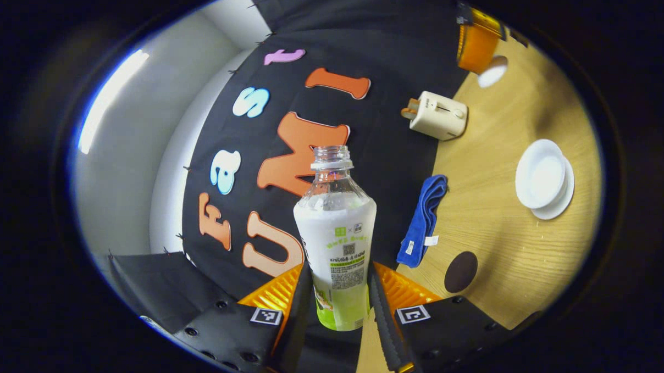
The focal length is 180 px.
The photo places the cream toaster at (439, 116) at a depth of 41.4 centimeters.
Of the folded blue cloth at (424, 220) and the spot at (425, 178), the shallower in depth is the folded blue cloth at (424, 220).
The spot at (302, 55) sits 71.2 centimeters from the camera.
